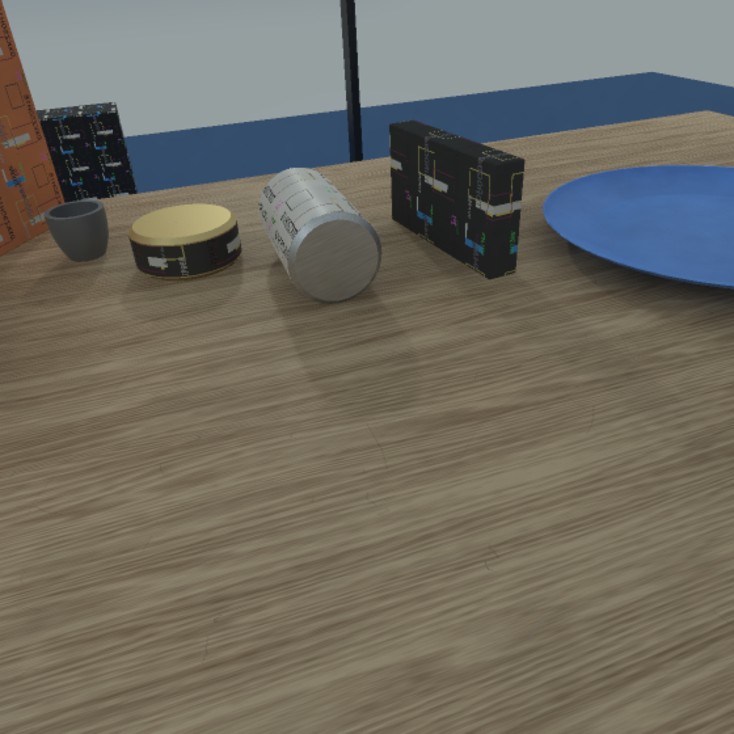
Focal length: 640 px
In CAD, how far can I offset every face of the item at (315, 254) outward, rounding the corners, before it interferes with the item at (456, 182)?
Approximately 0.060 metres.
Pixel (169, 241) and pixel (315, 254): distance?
Approximately 0.127 metres.
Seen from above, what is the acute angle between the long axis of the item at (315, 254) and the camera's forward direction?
Approximately 16 deg.
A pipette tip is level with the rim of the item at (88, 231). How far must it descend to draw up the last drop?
Approximately 0.038 metres.
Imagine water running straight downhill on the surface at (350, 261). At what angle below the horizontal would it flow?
Approximately 90 deg.
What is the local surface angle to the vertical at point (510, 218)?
Approximately 0 deg.
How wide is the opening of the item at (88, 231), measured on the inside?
Approximately 0.039 metres.
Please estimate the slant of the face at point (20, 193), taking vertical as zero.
Approximately 0 deg.
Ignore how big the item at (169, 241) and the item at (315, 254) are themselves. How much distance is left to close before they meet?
Approximately 0.018 metres.
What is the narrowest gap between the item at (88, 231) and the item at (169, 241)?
Approximately 0.032 metres.
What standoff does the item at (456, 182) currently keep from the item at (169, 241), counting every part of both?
Approximately 0.142 metres.
